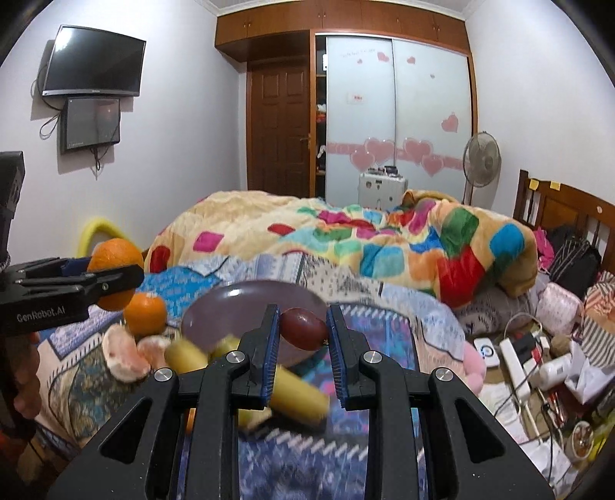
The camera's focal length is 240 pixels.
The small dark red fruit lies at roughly 108 mm from the camera.
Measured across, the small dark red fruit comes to 26 mm.
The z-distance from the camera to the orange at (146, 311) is 256 mm.
